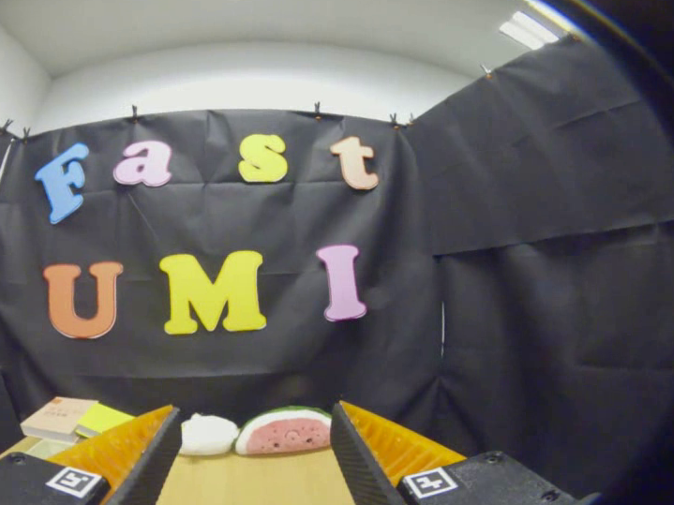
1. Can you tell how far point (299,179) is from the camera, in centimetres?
Looks like 74.2 centimetres.
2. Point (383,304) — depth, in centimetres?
It's 74.3 centimetres away.
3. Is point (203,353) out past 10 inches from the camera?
Yep
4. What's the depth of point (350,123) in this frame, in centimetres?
I'd say 82.8 centimetres.
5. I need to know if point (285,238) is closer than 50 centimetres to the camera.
Nope
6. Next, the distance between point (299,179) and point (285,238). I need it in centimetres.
Looks like 18.4 centimetres.
